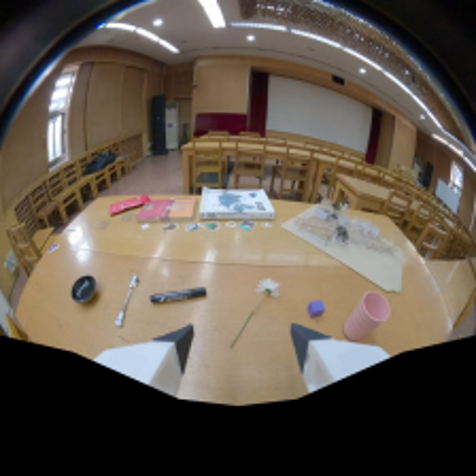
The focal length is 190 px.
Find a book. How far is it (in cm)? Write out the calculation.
Pixel: (236, 205)
Opposite edges: (200, 202), (270, 202)
Span in the image = 270 - 200 = 70 px
Physical span ≈ 28.7 cm
Distance from the camera = focal length * physical span / span in the image = 190 * 28.7 / 70 = 77.9 cm
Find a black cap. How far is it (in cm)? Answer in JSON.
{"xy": [86, 287], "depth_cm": 35.8}
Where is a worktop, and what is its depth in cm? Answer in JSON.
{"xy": [224, 270], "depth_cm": 48.9}
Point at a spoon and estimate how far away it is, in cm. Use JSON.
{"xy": [128, 298], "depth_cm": 38.1}
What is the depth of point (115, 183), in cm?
303.0
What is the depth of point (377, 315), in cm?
31.3
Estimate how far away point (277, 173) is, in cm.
246.5
